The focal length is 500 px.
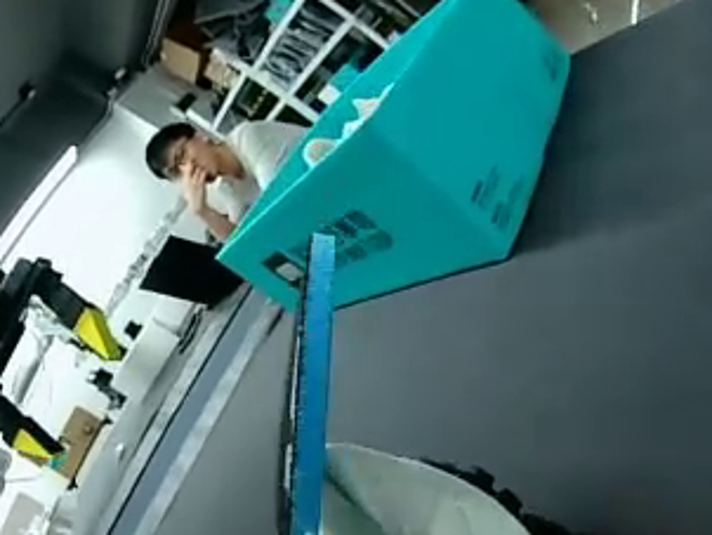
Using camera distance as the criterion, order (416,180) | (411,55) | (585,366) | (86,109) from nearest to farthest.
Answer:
1. (585,366)
2. (416,180)
3. (411,55)
4. (86,109)

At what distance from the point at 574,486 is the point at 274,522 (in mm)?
271

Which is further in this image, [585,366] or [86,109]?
[86,109]

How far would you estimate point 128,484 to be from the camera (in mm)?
1019

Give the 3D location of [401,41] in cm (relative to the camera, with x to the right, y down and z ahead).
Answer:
(6.1, -28.3, 56.8)

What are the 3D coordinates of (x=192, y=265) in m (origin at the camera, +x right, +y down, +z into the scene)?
(-0.456, -0.018, 1.345)

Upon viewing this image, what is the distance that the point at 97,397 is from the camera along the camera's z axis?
3.805 m

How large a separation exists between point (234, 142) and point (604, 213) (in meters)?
1.497

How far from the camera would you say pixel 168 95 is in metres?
4.838

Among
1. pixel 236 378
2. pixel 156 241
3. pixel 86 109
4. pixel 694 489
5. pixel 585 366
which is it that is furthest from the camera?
pixel 86 109

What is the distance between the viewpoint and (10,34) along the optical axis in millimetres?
3115

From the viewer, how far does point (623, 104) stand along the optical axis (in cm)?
35.2

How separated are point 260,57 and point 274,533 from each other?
12.955ft

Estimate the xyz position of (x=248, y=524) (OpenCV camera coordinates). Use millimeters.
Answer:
(-97, 232, 400)

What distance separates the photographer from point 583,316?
25.3cm

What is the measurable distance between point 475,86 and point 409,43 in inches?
9.29

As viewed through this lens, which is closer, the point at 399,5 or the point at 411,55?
the point at 411,55

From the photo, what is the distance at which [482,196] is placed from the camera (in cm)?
34.7

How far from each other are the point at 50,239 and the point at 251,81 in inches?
92.88

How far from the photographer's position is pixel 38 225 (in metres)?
4.039

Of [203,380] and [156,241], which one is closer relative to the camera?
[203,380]

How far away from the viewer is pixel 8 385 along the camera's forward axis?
71.62 inches

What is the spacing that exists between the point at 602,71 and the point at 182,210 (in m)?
4.022
